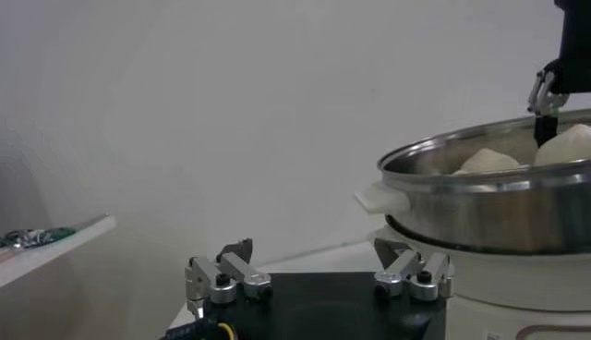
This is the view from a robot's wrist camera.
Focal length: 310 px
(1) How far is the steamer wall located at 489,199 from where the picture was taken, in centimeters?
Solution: 25.1cm
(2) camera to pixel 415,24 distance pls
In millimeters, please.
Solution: 622mm
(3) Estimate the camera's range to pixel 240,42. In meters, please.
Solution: 0.653m
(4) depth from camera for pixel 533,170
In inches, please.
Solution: 9.2in
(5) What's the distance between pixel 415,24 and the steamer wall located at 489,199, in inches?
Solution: 19.8in
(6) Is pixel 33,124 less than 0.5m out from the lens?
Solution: no
